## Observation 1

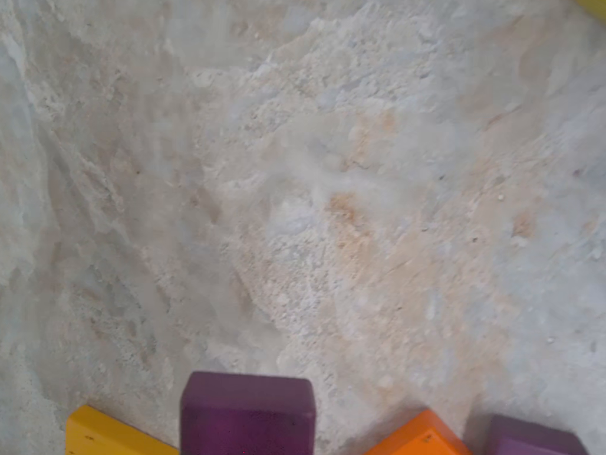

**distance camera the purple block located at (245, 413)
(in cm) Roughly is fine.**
7 centimetres

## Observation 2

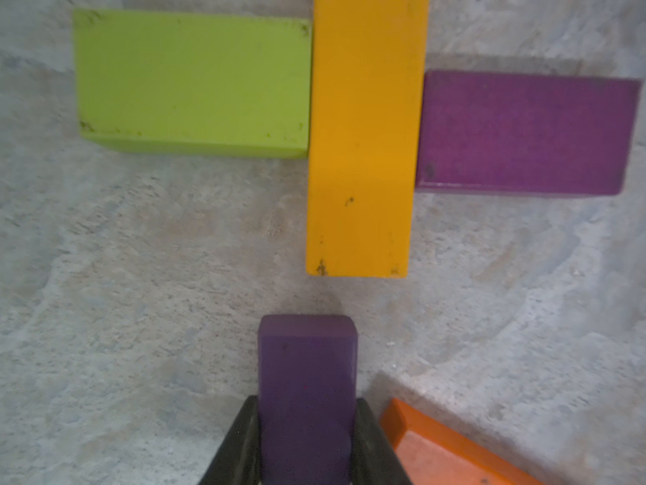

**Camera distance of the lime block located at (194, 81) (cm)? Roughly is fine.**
7 centimetres

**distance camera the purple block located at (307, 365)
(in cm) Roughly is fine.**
8 centimetres

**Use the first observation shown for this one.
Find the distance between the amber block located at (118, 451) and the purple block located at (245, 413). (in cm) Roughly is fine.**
17 centimetres

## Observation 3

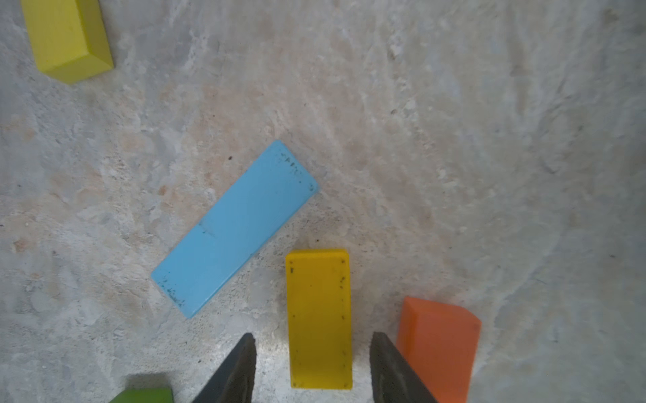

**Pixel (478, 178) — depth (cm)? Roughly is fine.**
11 centimetres

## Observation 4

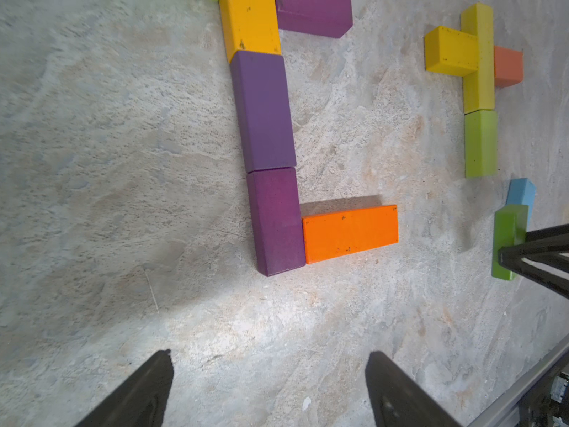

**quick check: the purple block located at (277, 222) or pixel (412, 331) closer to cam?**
The purple block located at (277, 222)

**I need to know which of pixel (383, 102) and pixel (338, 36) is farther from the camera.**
Pixel (383, 102)

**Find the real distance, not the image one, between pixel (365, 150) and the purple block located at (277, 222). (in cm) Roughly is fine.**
10 centimetres

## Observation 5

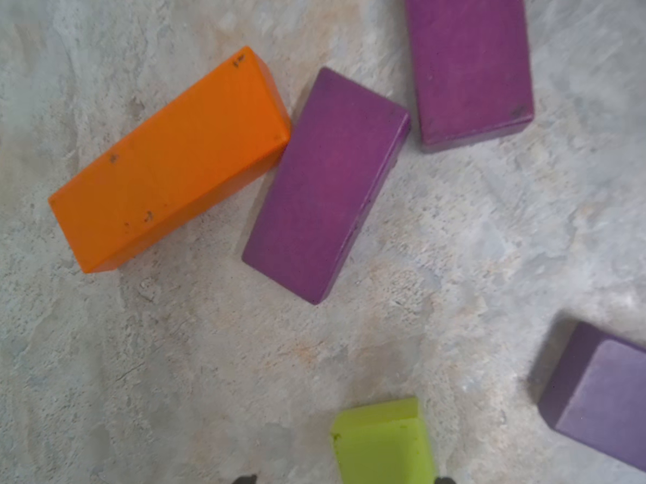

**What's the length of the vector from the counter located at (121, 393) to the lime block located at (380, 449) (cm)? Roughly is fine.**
11 centimetres

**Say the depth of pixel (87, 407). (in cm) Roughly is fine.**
15 centimetres

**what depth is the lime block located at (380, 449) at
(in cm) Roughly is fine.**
10 centimetres

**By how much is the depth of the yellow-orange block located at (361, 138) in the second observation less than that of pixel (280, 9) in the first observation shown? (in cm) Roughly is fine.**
8 centimetres

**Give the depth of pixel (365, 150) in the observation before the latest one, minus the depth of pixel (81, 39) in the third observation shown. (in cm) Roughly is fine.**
8 centimetres

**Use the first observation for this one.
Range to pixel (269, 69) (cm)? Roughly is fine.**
16 centimetres

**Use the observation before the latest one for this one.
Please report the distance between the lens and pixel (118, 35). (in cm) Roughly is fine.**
11 centimetres

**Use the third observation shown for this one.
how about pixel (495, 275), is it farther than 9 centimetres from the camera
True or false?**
True

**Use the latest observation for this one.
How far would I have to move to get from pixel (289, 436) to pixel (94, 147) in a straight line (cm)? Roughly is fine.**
12 centimetres

